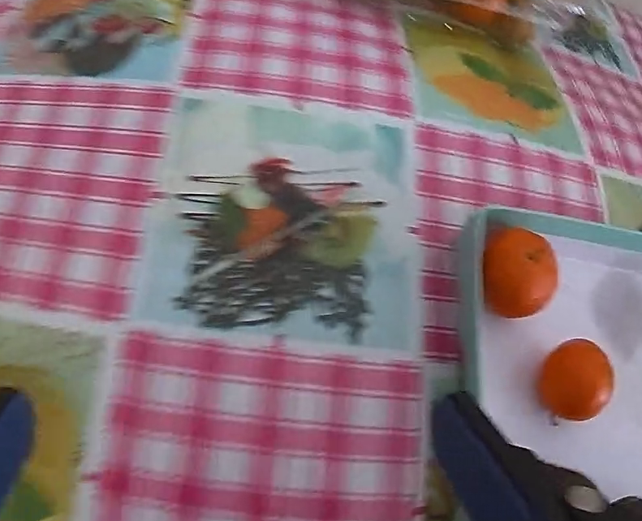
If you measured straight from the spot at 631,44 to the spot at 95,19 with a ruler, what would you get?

0.452 meters.

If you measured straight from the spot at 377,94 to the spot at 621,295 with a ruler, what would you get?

0.173 meters.

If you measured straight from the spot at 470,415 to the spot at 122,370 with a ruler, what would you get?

0.131 meters.

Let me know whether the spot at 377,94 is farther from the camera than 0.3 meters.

No.

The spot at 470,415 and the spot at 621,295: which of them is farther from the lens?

The spot at 621,295.

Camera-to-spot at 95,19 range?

0.245 meters.

